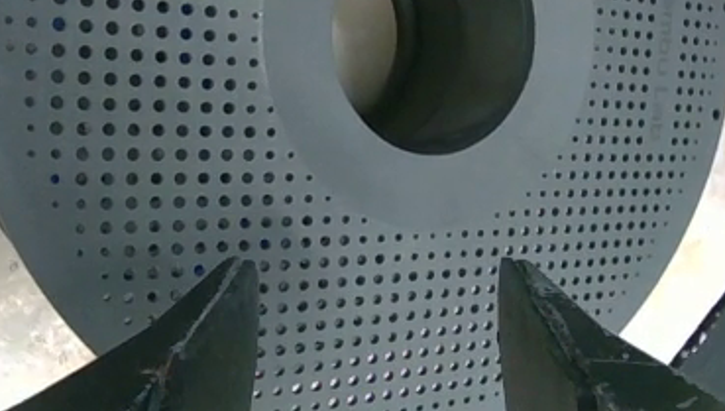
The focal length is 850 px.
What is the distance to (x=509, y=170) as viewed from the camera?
204 mm

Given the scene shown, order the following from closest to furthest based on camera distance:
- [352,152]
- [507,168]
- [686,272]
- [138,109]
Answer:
[138,109], [352,152], [507,168], [686,272]

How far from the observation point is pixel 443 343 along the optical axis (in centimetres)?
20.1

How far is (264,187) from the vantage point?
173 millimetres

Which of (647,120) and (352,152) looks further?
(647,120)

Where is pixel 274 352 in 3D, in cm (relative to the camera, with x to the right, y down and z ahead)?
(-1.8, 3.1, 18.0)

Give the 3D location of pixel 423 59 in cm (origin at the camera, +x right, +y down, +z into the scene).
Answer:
(1.8, -4.2, 24.3)

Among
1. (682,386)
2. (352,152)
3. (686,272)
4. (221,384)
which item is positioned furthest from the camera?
(686,272)

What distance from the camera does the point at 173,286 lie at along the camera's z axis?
0.548 feet

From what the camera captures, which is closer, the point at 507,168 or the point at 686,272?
the point at 507,168

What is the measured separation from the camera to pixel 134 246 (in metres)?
0.162

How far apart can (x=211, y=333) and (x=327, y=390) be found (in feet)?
0.273

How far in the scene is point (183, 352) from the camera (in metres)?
0.099

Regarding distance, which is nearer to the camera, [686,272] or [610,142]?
[610,142]

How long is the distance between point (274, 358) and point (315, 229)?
2.8cm

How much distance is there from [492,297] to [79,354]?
0.363 ft

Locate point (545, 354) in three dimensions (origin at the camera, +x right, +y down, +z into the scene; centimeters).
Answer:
(2.2, 1.8, 10.3)

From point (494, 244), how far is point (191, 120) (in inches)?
3.18

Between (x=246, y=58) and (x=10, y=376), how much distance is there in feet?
0.373

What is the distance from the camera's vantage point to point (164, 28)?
15.8cm

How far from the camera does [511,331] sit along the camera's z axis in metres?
0.130

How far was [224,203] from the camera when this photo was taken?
172mm

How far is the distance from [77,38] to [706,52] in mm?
167
